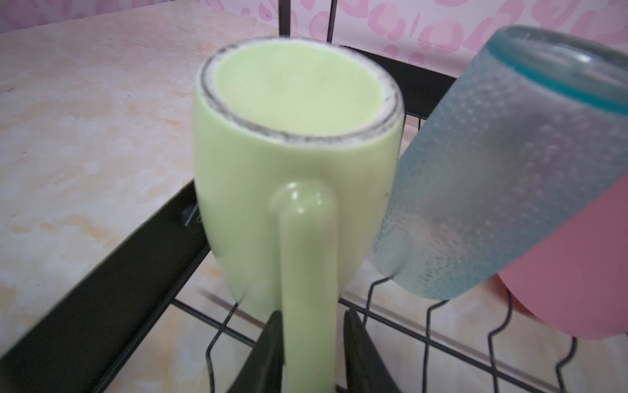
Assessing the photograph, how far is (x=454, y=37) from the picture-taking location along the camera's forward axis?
1.338 feet

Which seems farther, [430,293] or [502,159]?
[430,293]

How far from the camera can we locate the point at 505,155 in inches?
2.96

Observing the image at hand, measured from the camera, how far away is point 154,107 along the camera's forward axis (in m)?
0.262

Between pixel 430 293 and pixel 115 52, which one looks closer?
pixel 430 293

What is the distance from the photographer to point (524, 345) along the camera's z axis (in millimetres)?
149

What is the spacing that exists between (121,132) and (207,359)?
23.0 cm

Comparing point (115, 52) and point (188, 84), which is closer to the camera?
point (188, 84)

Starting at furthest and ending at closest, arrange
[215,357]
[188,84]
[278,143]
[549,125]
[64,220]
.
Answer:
[188,84] > [64,220] > [215,357] > [549,125] > [278,143]

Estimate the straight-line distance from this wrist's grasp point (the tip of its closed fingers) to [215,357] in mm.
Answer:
73

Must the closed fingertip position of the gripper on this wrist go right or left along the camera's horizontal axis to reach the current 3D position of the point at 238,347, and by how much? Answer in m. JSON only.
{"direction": "left", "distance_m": 0.043}

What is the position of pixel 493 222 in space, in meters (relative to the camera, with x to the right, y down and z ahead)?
(0.073, 0.009, 0.088)

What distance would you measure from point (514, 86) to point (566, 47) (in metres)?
0.042

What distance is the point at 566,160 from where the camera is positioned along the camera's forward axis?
0.068m

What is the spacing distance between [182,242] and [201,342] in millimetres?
61

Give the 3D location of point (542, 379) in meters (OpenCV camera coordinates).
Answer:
(0.145, 0.107, 0.138)

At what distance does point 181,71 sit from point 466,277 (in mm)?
403

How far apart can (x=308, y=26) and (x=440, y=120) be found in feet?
1.754

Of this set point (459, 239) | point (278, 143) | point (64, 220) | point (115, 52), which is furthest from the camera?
point (115, 52)

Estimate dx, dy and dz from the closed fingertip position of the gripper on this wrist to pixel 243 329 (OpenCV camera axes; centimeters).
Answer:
(-4.2, 2.6, 4.2)

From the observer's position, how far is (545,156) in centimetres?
6.9

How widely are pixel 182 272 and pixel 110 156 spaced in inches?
6.49

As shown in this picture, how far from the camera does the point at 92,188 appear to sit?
185mm

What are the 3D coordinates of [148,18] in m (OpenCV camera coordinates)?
(-0.323, -0.331, 0.433)

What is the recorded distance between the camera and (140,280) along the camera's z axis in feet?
0.320

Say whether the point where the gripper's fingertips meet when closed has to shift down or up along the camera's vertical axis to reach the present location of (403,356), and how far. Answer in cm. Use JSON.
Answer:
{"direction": "down", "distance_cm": 4.2}

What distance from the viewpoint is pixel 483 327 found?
153 mm
